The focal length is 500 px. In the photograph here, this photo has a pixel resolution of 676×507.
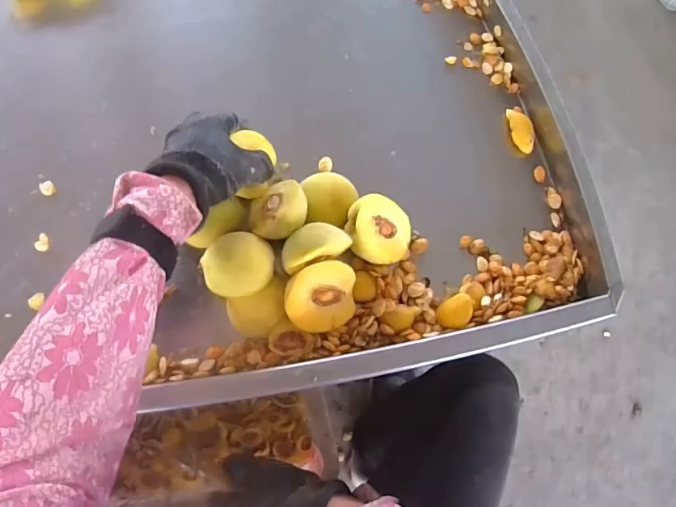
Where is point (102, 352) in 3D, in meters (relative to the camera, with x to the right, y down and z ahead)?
(-0.138, 0.059, 0.266)

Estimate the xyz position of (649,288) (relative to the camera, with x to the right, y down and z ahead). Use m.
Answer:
(0.687, 0.062, 0.921)

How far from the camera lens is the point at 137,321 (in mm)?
304

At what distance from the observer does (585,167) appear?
18.27 inches

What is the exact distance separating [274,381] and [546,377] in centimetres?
65.3

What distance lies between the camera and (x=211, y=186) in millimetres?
359

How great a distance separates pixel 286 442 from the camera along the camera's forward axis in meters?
0.703

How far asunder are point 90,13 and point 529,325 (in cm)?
60.7

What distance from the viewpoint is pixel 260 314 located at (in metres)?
0.424

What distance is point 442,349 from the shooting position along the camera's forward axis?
0.405 m

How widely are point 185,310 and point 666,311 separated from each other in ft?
3.327

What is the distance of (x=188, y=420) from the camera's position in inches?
27.38

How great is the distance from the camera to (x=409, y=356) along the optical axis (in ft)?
1.316

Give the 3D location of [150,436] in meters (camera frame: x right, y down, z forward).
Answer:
(-0.283, 0.288, 0.697)

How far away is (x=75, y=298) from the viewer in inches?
10.63
